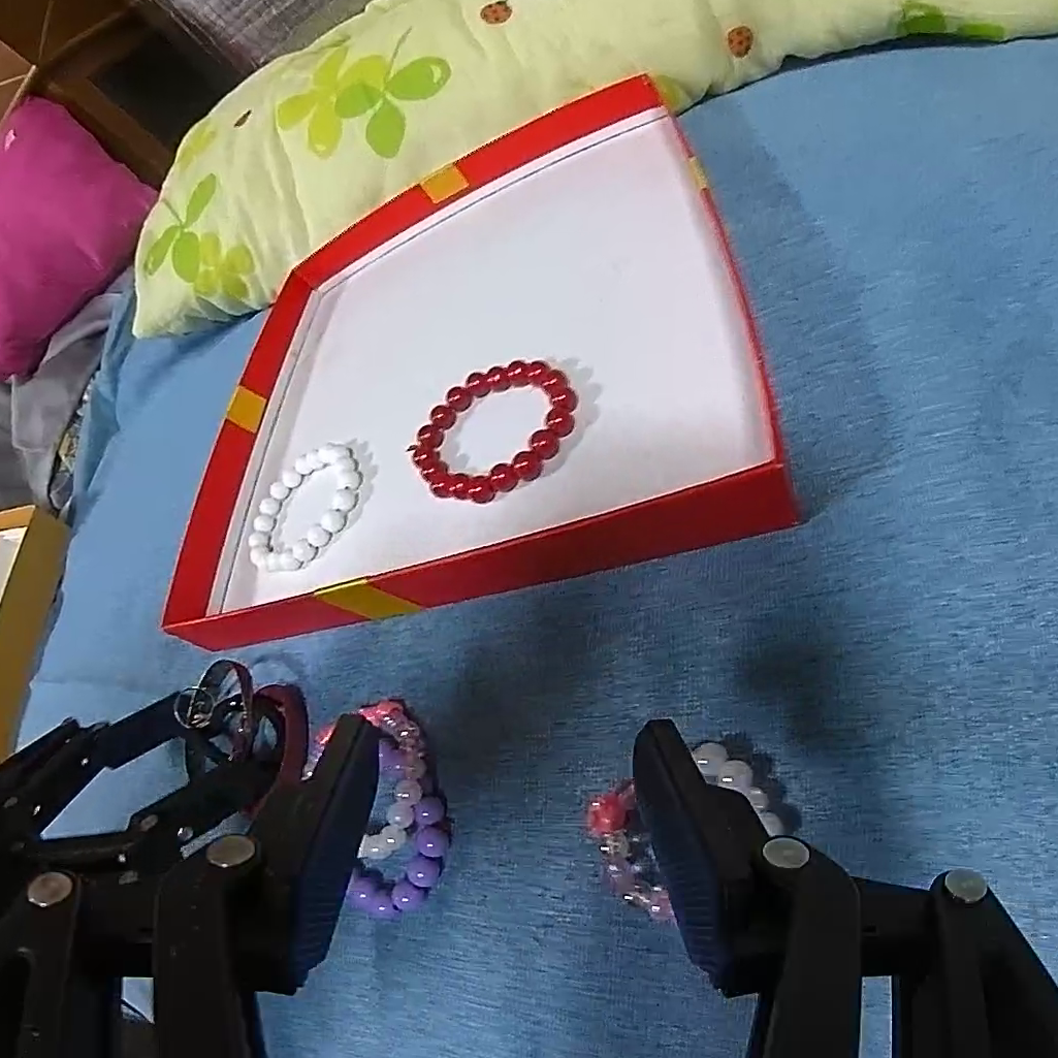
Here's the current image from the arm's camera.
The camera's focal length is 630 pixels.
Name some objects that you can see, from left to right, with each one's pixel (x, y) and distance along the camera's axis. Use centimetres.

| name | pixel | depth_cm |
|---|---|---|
| white bead bracelet | [265, 553] | 27.9 |
| purple bead bracelet | [417, 814] | 17.6 |
| dark red bracelet | [543, 445] | 20.7 |
| white bead bracelet | [715, 765] | 13.8 |

